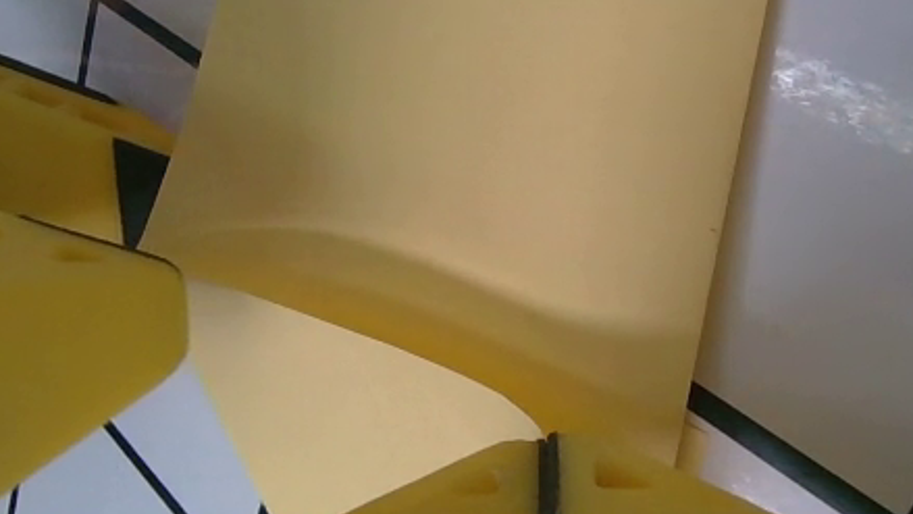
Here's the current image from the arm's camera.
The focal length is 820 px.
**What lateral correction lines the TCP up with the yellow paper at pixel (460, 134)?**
Should be 1.3 cm left.

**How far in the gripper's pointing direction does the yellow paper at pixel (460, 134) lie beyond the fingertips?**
4.8 cm along the approach axis.

